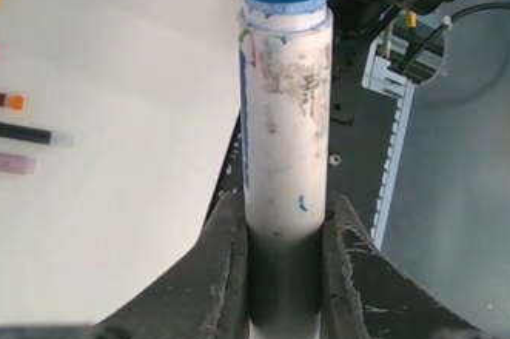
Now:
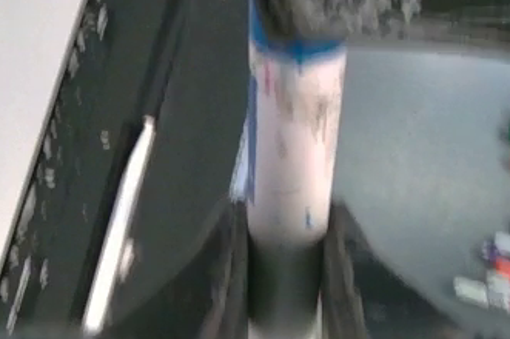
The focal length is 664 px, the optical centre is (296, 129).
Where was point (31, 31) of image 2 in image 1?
[174, 207]
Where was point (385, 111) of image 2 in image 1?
[497, 269]
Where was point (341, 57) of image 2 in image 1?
moved
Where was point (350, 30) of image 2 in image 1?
moved
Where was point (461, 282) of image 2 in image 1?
out of view
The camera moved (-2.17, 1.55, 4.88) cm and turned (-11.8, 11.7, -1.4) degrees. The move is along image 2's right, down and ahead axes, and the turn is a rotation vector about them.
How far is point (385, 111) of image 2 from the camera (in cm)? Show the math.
In image 1: (497, 269)
Lens distortion: small
Without the rotation = (497, 269) rotated by (11.8, -11.7, 1.4) degrees = (351, 130)
Shift in x = 351 - 385 = -34 px
Pixels from centre = 351 - 296 = 55 px
Depth = (focal length · move right - pixels from centre · move ahead) / shift = (664 · (-2.17) - 55 · 4.88) / (-34) = (-1440.88 - 268.4) / (-34) = -1709.28 / (-34) = 50.3 cm
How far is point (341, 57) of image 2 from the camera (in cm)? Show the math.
In image 1: it moved, so can't triangulate
Estimated depth ≈ 10.2 cm
